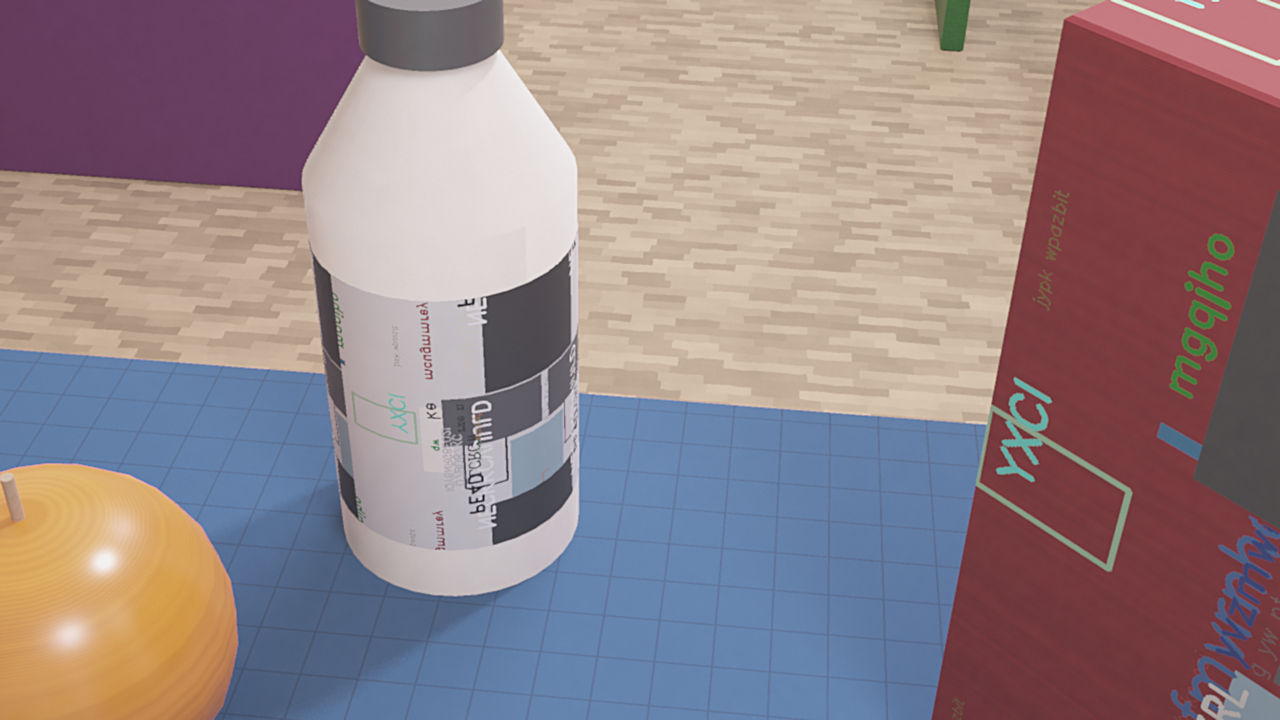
Tell me the distance between the spot at (x=326, y=462) and the bottle located at (x=447, y=304). No need to be exact. -> 107 millimeters
Are the camera and the spot at (x=671, y=75) separated by more than 1100 millimeters? -> yes
Estimate how far from the lens the spot at (x=183, y=583) is. No need to be exact. -> 313 millimeters
From the camera's point of view, how much farther is the spot at (x=326, y=462) than the bottle located at (x=447, y=304)? No need to be exact. -> 89 millimeters
What's the distance from my viewpoint to the spot at (x=687, y=341)? No need to be exact. -> 1599 millimeters
Which of the spot at (x=339, y=184) and the spot at (x=53, y=280) is at the greater distance from the camera? -> the spot at (x=53, y=280)
